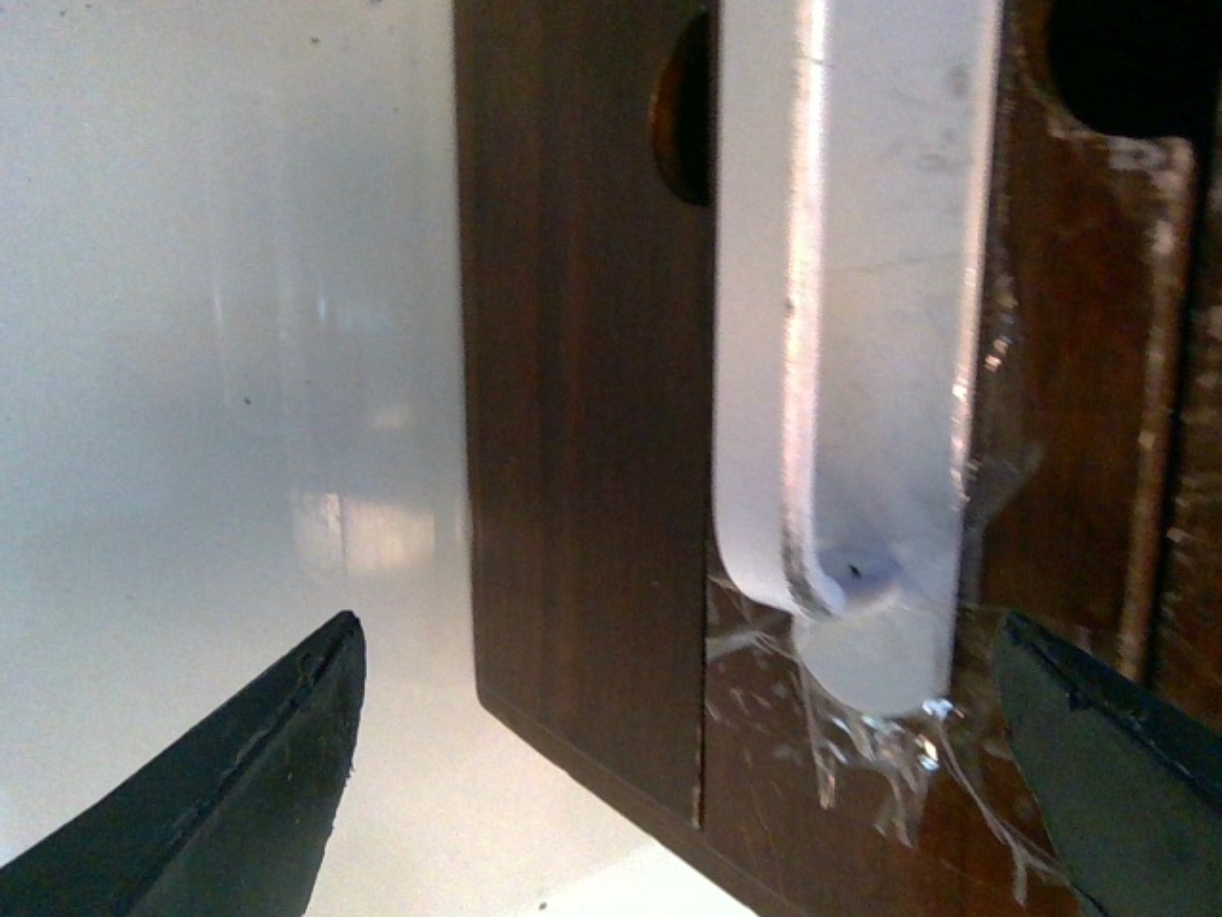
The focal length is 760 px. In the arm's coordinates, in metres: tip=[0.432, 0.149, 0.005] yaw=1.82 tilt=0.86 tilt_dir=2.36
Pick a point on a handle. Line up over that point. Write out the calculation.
Handle: at (854, 100)
Spot straight below the gripper: (236, 489)
Offset right in the image ≈ 0.035 m
Offset up in the image ≈ 0.075 m
Image right, in the arm's axes = (cos(yaw), sin(yaw)) = (cos(1.82), sin(1.82)) = (-0.247, 0.969)
Image up, in the arm's axes = (-sin(yaw), cos(yaw)) = (-0.969, -0.247)
Move = offset right * image right + offset up * image up = 0.035 * (-0.247, 0.969) + 0.075 * (-0.969, -0.247) = (-0.081, 0.015) m
Target = tip + move = (0.432, 0.149) + (-0.081, 0.015) = (0.351, 0.164) m
Length of the move = sqrt((-0.081)^2 + 0.015^2) = 0.082 m
Lined up to begin with (within 0.02 m)? 0.082 >= 0.02, so no
